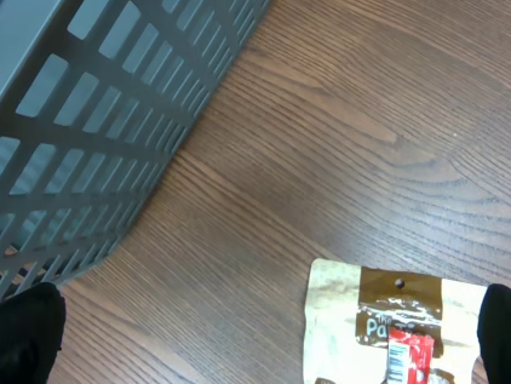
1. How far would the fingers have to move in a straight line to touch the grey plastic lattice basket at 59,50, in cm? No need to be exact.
12 cm
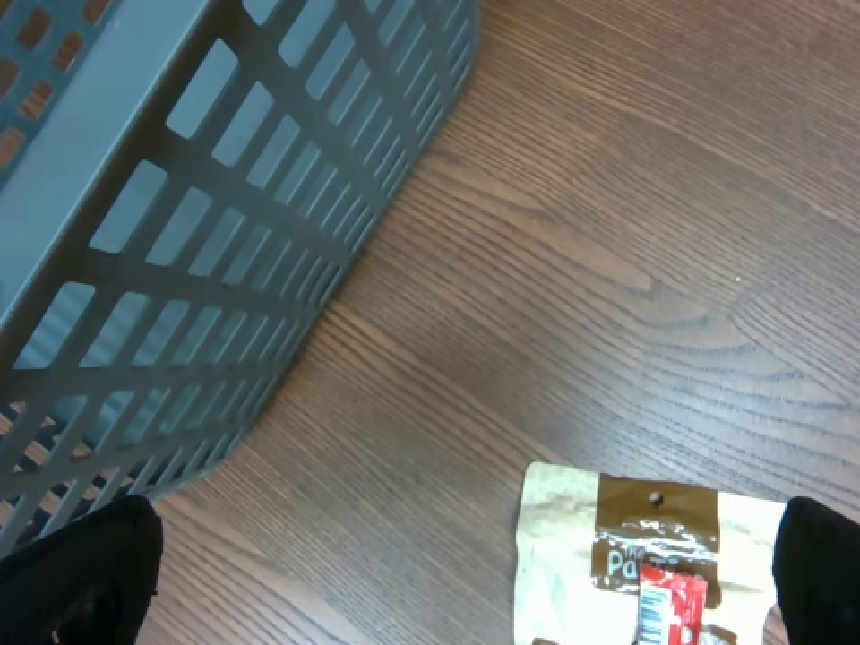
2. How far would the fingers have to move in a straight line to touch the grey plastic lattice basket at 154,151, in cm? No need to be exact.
12 cm
